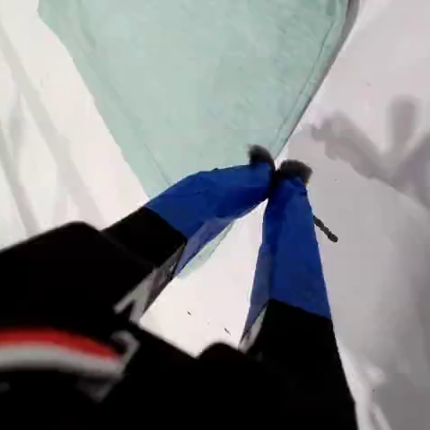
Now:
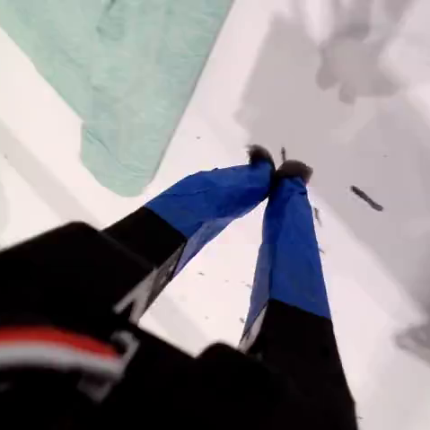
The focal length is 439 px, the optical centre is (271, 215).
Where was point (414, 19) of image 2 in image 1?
[364, 56]
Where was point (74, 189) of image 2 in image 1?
[94, 221]
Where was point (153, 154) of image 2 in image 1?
[150, 186]
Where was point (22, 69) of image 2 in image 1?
[73, 110]
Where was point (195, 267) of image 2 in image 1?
[176, 307]
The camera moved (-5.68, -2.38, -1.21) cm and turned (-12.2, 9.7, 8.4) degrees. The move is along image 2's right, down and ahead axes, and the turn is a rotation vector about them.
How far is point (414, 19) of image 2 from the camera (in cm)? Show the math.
In image 1: (364, 56)
Lens distortion: small
Corrected for the turn = (364, 56) rotated by (12.2, -9.7, -8.4) degrees = (261, -64)
Disparity in x = 261 − 414 = -153 px
Pixels from centre = 261 − 271 = -10 px
Depth = (focal length × move right − pixels from centre × move ahead) ÷ disparity = (439 × (-5.68) − (-10) × (-1.21)) ÷ (-153) = (-2493.52 − 12.1) ÷ (-153) = -2505.62 ÷ (-153) = 16.4 cm
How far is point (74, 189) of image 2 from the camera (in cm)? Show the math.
In image 1: (94, 221)
Lens distortion: small
Corrected for the turn = (94, 221) rotated by (12.2, -9.7, -8.4) degrees = (-7, 157)
Disparity in x = -7 − 74 = -81 px
Pixels from centre = -7 − 271 = -278 px
Depth = (focal length × move right − pixels from centre × move ahead) ÷ disparity = (439 × (-5.68) − (-278) × (-1.21)) ÷ (-81) = (-2493.52 − 336.38) ÷ (-81) = -2829.9 ÷ (-81) = 34.9 cm
